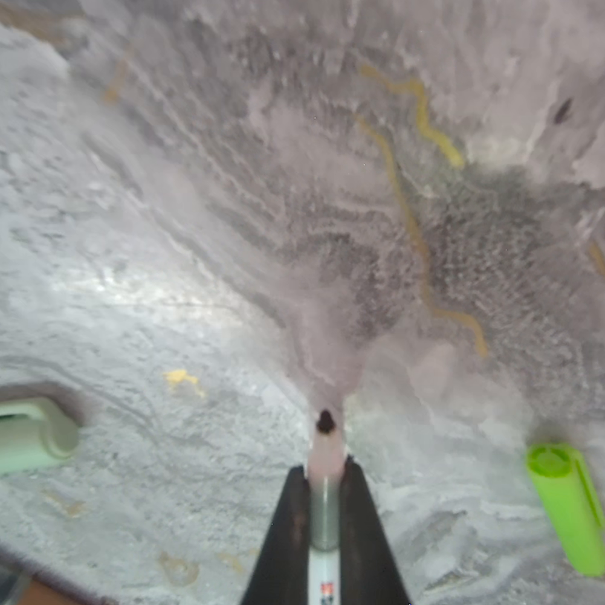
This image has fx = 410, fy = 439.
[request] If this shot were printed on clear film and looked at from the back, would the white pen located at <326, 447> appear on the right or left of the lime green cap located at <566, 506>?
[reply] Right
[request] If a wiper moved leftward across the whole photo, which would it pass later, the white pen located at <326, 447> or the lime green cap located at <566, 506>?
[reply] The white pen
